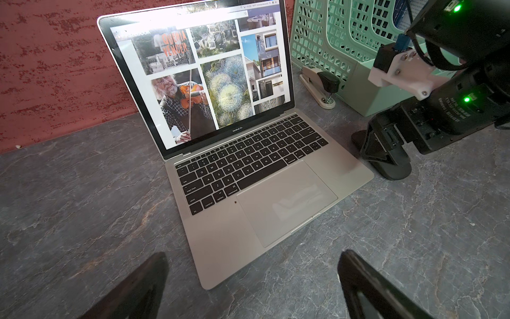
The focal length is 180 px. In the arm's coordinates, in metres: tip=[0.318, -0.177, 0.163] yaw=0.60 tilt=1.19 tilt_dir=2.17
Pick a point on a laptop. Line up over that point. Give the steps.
Laptop: at (259, 171)
Going straight down, the gripper lands at: (254, 296)
Offset right in the image ≈ 0.010 m
Offset up in the image ≈ 0.167 m
Image right, in the arm's axes = (cos(yaw), sin(yaw)) = (cos(0.60), sin(0.60)) = (0.825, 0.565)
Image up, in the arm's axes = (-sin(yaw), cos(yaw)) = (-0.565, 0.825)
Move = offset right × image right + offset up × image up = 0.010 × (0.825, 0.565) + 0.167 × (-0.565, 0.825) = (-0.086, 0.143) m
Target = tip + move = (0.318, -0.177) + (-0.086, 0.143) = (0.232, -0.034) m
Length of the move = √((-0.086)² + 0.143²) = 0.167 m
Lined up before moving (within 0.02 m)? 0.167 ≥ 0.02, so no
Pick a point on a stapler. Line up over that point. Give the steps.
Stapler: at (319, 81)
Going straight down, the gripper lands at: (254, 296)
Offset right in the image ≈ 0.161 m
Offset up in the image ≈ 0.390 m
Image right, in the arm's axes = (cos(yaw), sin(yaw)) = (cos(0.60), sin(0.60)) = (0.825, 0.565)
Image up, in the arm's axes = (-sin(yaw), cos(yaw)) = (-0.565, 0.825)
Move = offset right × image right + offset up × image up = 0.161 × (0.825, 0.565) + 0.390 × (-0.565, 0.825) = (-0.088, 0.413) m
Target = tip + move = (0.318, -0.177) + (-0.088, 0.413) = (0.230, 0.236) m
Length of the move = √((-0.088)² + 0.413²) = 0.422 m
Lined up before moving (within 0.02 m)? 0.422 ≥ 0.02, so no
